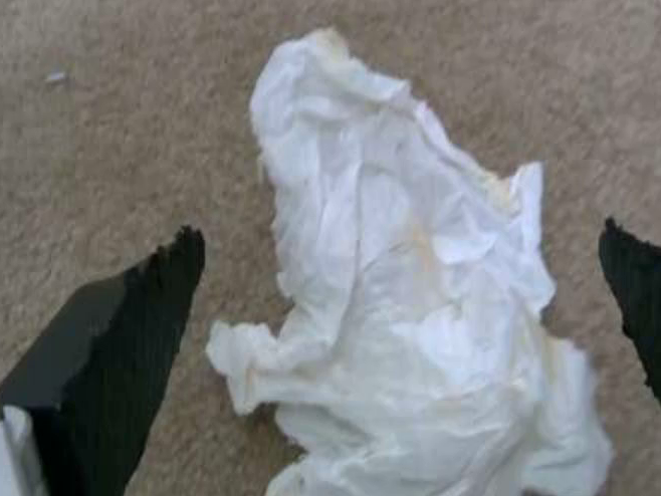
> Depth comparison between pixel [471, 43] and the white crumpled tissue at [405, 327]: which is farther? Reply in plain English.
That would be pixel [471, 43].
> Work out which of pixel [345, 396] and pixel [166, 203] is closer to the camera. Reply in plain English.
That would be pixel [345, 396].
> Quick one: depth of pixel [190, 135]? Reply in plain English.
18 centimeters.
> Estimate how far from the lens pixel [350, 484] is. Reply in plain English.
It's roughly 11 centimeters from the lens.
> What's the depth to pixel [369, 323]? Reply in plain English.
It's roughly 12 centimeters from the lens.
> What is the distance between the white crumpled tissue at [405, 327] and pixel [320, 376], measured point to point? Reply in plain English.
It comes to 2 centimeters.
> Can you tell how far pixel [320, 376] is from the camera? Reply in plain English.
The camera is 12 centimeters from pixel [320, 376].
